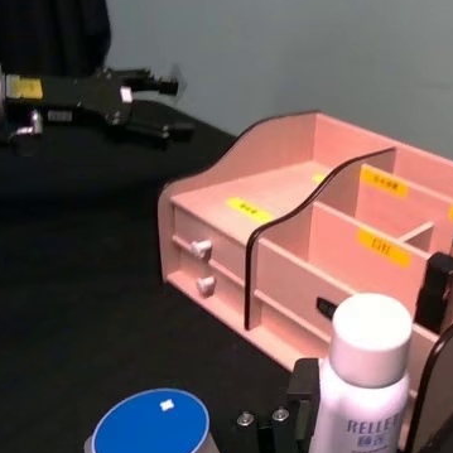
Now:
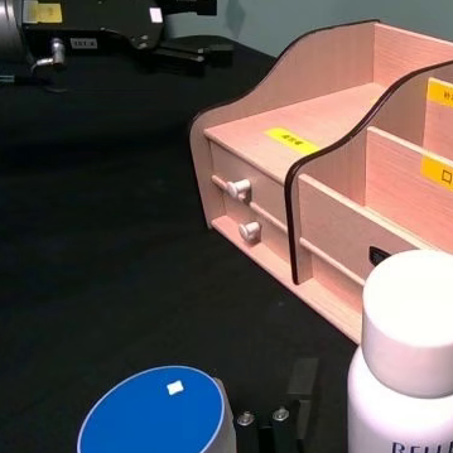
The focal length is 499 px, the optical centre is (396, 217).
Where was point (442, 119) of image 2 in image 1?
[372, 198]
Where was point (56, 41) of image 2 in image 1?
[35, 113]
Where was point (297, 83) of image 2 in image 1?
[250, 161]
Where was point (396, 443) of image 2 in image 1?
[351, 421]
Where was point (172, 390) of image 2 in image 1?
[164, 407]
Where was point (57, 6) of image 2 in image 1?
[37, 83]
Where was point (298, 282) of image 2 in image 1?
[249, 328]
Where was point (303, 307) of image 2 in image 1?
[253, 350]
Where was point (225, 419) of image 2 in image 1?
[208, 430]
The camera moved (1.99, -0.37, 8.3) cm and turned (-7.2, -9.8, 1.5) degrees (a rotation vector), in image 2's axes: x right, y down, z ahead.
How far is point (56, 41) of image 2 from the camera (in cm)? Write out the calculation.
In image 1: (35, 113)
Lens distortion: too large to triangulate
Estimated depth ≈ 37.4 cm
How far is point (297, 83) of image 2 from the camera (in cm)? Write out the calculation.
In image 1: (250, 161)
Lens distortion: small
With the camera's turn undone = (250, 161) rotated by (7.2, 9.8, -1.5) degrees = (335, 102)
Shift in x = 335 - 297 = 38 px
Pixels from centre = 335 - 396 = -61 px
Depth = (focal length * move right - pixels from centre * move ahead) / shift = (499 * 1.99 - (-61) * 8.3) / 38 = (993.01 - (-506.3)) / 38 = 1499.31 / 38 = 39.5 cm
